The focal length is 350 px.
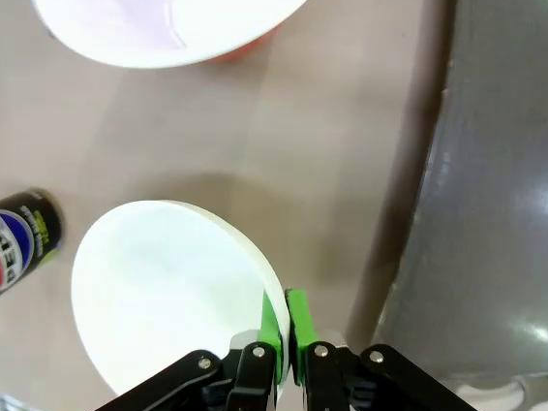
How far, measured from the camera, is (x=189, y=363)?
0.094 metres

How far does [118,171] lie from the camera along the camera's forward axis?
7.75 inches

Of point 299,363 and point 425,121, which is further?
point 425,121

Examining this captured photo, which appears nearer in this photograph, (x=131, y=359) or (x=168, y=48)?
(x=168, y=48)

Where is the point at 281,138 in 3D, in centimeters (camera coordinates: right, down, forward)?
(0.4, -3.7, 19.1)

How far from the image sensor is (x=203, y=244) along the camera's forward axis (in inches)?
5.63

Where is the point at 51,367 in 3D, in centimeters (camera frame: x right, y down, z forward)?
(-19.5, 14.0, 24.0)

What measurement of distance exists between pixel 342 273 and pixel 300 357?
0.109 m

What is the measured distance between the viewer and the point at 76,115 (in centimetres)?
18.8

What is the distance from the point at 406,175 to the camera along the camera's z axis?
0.640ft

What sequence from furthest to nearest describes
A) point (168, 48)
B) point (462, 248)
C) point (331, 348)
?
point (462, 248)
point (331, 348)
point (168, 48)

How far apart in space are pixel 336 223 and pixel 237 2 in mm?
138

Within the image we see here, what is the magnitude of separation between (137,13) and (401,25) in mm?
139

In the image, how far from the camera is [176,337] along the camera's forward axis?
0.526 ft

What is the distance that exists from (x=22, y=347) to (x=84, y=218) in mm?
157

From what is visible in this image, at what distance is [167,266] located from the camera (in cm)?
14.9

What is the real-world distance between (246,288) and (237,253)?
0.055 ft

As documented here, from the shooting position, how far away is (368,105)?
185 millimetres

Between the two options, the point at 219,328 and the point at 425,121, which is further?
the point at 425,121

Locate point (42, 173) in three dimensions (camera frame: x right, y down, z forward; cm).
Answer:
(-15.4, -2.2, 19.8)

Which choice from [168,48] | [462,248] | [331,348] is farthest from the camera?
[462,248]

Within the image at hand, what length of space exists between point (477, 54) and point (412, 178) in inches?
3.45

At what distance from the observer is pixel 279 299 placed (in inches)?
4.98
